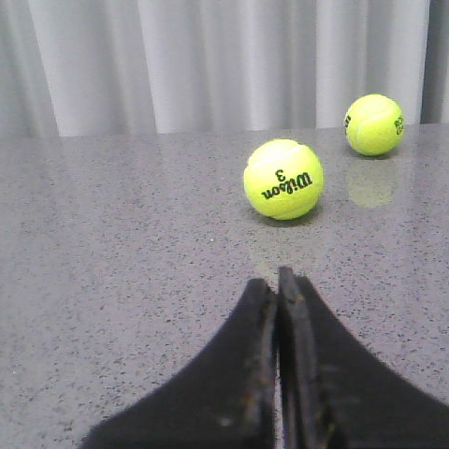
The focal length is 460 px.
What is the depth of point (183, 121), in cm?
69.3
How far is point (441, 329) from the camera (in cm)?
26.7
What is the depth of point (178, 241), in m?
0.390
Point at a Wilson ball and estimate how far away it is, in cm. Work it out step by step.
Position in the image: (284, 178)
Opposite edges: (243, 179), (323, 179)
Size in pixels = 323 − 243 = 80 px
Real size ≈ 6.8 cm
Depth = focal length × real size / size in pixels = 460 × 6.8 / 80 = 39.1 cm
